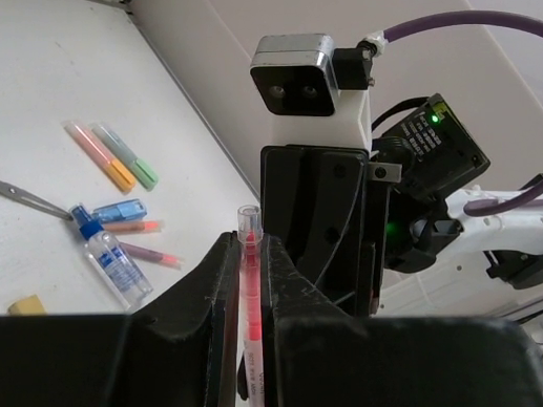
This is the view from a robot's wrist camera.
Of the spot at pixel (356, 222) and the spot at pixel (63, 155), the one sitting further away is the spot at pixel (63, 155).
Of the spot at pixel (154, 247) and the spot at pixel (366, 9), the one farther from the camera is the spot at pixel (366, 9).
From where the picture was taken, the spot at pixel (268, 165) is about 22 cm away.
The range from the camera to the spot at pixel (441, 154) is 27 cm.
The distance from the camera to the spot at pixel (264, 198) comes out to 22 cm.
